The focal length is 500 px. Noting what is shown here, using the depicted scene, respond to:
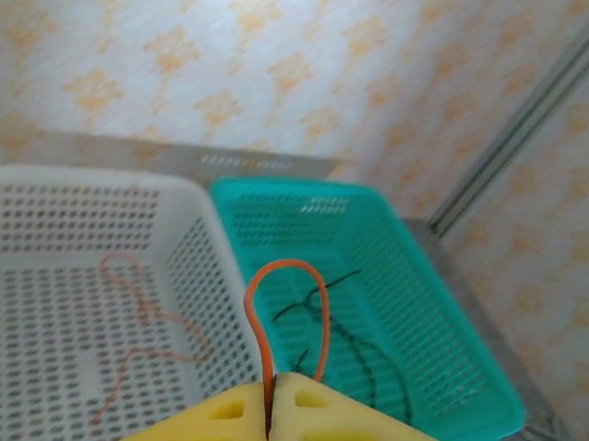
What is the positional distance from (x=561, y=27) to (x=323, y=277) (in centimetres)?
46.9

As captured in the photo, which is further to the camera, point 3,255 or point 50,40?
point 3,255

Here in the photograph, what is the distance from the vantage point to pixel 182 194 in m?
0.549

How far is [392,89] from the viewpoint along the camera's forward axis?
66.8cm

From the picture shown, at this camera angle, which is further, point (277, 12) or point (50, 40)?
point (277, 12)

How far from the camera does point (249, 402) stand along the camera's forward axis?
8.0 centimetres

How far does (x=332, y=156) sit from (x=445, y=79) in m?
0.184

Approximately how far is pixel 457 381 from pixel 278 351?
24.1 cm

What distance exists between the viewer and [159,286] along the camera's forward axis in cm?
56.3

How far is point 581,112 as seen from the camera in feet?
2.423

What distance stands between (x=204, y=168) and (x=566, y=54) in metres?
0.539

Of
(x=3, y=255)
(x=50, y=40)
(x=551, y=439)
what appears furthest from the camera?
(x=551, y=439)

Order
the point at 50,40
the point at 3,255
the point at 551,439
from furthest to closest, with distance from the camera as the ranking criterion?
the point at 551,439 > the point at 3,255 > the point at 50,40

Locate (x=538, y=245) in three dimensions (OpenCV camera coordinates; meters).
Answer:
(0.378, 0.038, 0.793)

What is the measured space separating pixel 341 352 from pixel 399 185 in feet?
1.095

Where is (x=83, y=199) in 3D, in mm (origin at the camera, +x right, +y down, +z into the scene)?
(-218, -22, 508)

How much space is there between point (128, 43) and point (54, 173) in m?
0.148

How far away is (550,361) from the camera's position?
77.4cm

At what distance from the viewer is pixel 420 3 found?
0.581 metres

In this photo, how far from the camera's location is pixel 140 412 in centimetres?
45.7

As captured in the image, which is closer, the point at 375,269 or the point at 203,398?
the point at 203,398

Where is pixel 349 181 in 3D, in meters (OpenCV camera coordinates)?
(0.085, -0.060, 0.779)

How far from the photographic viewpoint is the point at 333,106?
2.141ft
